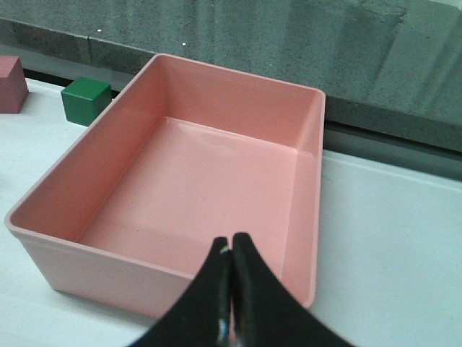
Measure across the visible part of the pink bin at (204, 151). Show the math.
Real size: about 24.9 cm
Edge pixels: (41, 178), (319, 194)
Apparent size = sqrt((319 - 41)^2 + (194 - 178)^2) = 278 px
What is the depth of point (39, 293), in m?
0.332
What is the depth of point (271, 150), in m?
0.532
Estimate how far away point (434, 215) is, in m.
0.482
